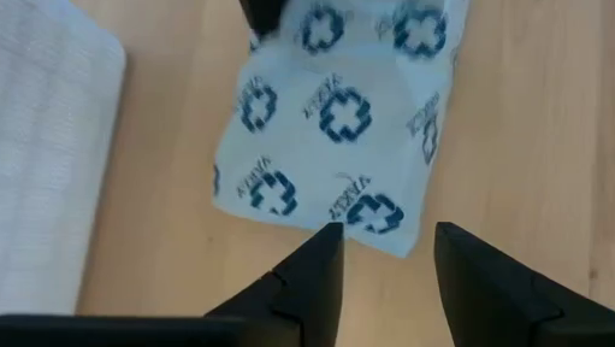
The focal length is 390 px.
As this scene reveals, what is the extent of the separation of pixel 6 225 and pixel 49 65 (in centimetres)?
8.7

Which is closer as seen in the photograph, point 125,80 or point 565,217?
point 565,217

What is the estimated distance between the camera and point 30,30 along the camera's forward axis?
0.689 ft

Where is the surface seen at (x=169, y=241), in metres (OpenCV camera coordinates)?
(-0.084, 0.042, 0.247)

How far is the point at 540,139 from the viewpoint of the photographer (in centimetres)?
18.6

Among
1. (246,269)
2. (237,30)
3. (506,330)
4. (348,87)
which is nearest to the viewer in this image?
(506,330)

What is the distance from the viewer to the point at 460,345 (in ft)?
0.274

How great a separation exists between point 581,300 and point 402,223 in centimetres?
10.2

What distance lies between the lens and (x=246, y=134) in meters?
0.194

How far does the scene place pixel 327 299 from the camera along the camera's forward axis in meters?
0.081

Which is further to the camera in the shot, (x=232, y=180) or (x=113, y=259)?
(x=113, y=259)

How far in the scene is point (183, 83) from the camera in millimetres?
264

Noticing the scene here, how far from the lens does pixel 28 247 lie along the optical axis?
0.223 m

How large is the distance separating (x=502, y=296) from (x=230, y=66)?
22.6cm

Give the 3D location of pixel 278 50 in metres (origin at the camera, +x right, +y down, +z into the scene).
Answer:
(-0.014, -0.060, 0.192)

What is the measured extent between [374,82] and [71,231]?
0.202 meters

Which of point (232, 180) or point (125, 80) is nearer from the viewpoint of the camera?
point (232, 180)

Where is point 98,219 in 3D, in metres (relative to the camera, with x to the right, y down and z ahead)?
(-0.136, 0.030, 0.266)

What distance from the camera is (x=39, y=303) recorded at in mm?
232

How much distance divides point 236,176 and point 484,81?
13.8cm

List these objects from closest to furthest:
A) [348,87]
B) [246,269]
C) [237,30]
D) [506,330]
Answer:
[506,330]
[348,87]
[246,269]
[237,30]

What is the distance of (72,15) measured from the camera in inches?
9.10

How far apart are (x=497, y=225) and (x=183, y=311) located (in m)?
0.183
